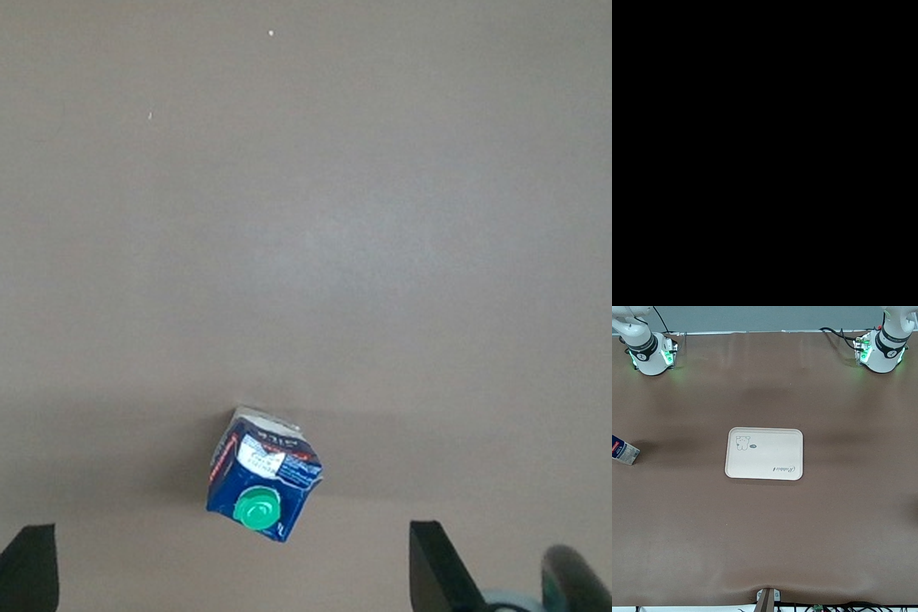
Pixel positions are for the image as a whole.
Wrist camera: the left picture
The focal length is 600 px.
### Forward gap along the gripper's pointing direction between gripper tips and the milk near (264, 475)? Tell me briefly.
269 mm forward.

### Where does the milk near (264, 475) sit laterally compared with the fingertips? Tell me briefly.
8 mm right.

